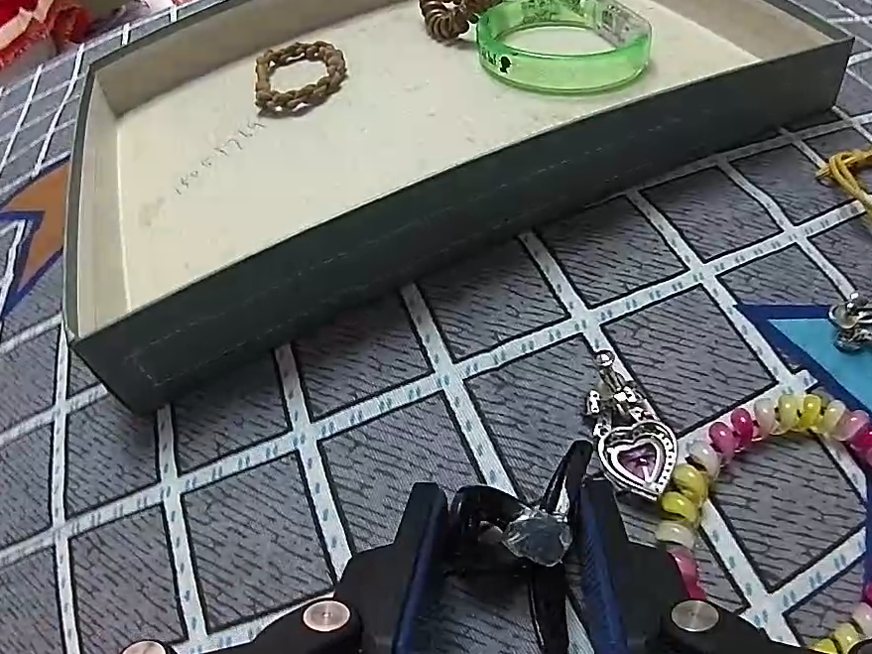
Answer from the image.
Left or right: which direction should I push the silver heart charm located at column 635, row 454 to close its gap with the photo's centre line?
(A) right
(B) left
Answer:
B
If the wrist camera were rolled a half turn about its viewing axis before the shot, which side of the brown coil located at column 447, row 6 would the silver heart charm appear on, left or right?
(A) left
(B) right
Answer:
A
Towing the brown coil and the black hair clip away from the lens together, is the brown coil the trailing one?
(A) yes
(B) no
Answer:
B
